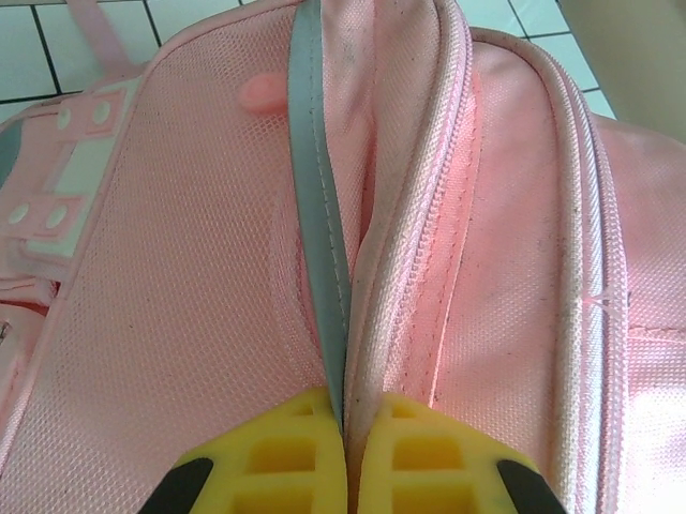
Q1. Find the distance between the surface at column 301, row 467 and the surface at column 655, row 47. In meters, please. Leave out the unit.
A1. 0.803

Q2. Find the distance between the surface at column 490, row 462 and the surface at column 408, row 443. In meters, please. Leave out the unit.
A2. 0.013

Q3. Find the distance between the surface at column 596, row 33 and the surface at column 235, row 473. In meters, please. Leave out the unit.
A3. 0.852

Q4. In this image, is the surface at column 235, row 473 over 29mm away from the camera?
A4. yep

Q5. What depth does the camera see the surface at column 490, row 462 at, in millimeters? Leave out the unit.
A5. 63

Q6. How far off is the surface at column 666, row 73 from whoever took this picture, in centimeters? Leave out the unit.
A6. 61.7

